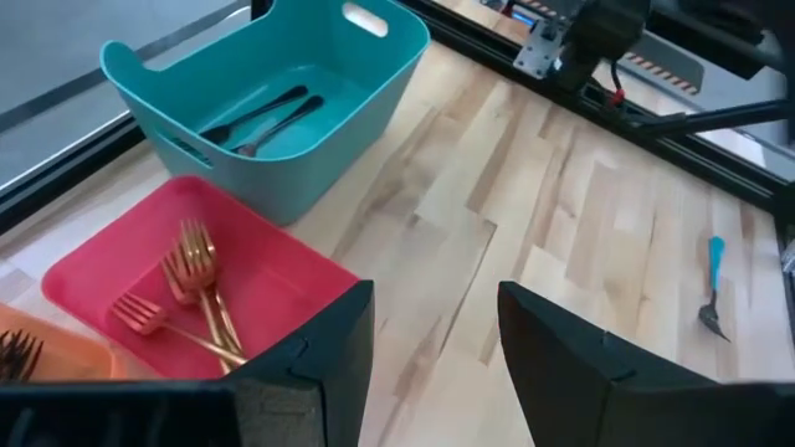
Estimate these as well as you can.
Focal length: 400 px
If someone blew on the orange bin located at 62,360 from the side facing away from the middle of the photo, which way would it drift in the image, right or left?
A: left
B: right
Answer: B: right
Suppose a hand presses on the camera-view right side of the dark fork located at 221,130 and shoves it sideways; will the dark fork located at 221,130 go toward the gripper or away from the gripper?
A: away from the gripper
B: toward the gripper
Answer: A: away from the gripper
